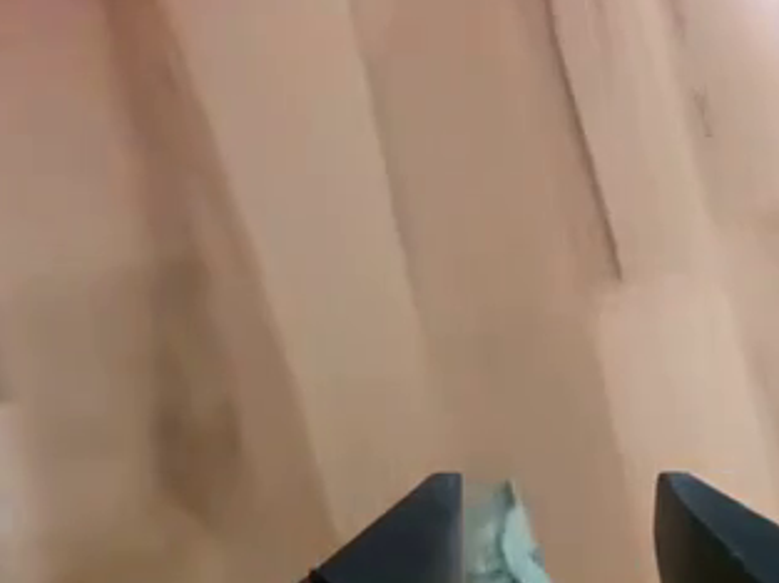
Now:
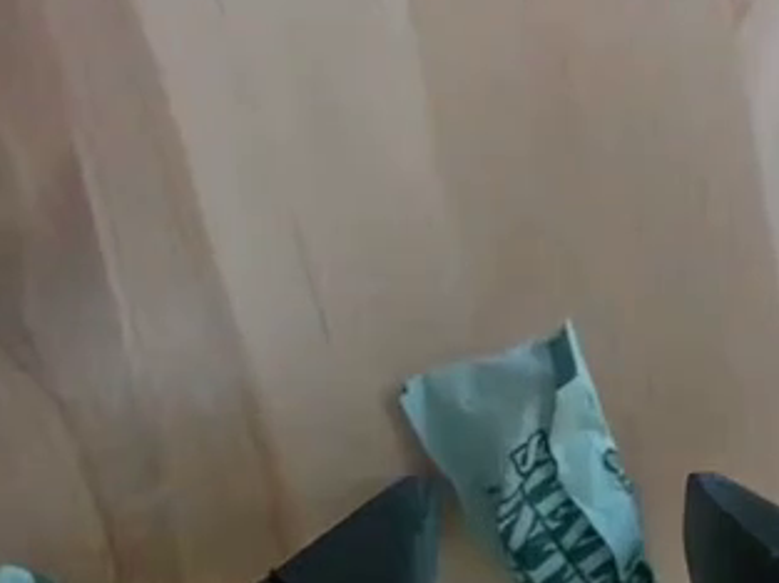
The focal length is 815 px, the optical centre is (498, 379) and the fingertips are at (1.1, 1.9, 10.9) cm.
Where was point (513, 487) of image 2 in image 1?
[481, 570]
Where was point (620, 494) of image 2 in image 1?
[542, 574]
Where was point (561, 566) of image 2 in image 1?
out of view
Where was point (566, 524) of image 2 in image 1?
out of view
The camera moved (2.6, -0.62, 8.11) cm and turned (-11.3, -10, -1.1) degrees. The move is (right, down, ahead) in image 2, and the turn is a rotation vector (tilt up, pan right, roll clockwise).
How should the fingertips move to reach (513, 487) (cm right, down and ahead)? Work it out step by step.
In image 1: (481, 570)
Lens distortion: small
Corrected for the turn = (481, 570) rotated by (11.3, 10, 1.1) degrees = (621, 408)
Parallax in x = 621 - 513 = 108 px
Pixels from centre = 621 - 498 = 123 px
Depth = (focal length × move right - pixels from centre × move ahead) / parallax = (815 × 2.6 - 123 × 8.11) / 108 = (2119 - 997.53) / 108 = 1121.47 / 108 = 10.4 cm
Right of the camera = (x - centre x) × depth / focal length = (513 - 498) × 10.4 / 815 = 0.2 cm
Down from the camera = (y - centre y) × depth / focal length = (487 - 379) × 10.4 / 815 = 1.4 cm
Offset = (right, down, depth) - fingertips = (0.2, 1.4, 10.4) - (1.1, 1.9, 10.9) = (-0.9, -0.5, -0.5) cm
Between the fingers? yes
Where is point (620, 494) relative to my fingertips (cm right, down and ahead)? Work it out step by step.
In image 1: (542, 574)
Lens distortion: small
Corrected for the turn = (542, 574) rotated by (11.3, 10, 1.1) degrees = (682, 414)
Parallax in y = 414 - 494 = -80 px
Pixels from centre = 414 - 379 = 35 px
Depth = (focal length × move down - pixels from centre × move ahead) / parallax = (815 × (-0.62) - 35 × 8.11) / (-80) = (-505.3 - 283.85) / (-80) = -789.15 / (-80) = 9.9 cm
Right of the camera = (x - centre x) × depth / focal length = (620 - 498) × 9.9 / 815 = 1.5 cm
Down from the camera = (y - centre y) × depth / focal length = (494 - 379) × 9.9 / 815 = 1.4 cm
Offset = (right, down, depth) - fingertips = (1.5, 1.4, 9.9) - (1.1, 1.9, 10.9) = (0.4, -0.5, -1.0) cm
Between the fingers? yes
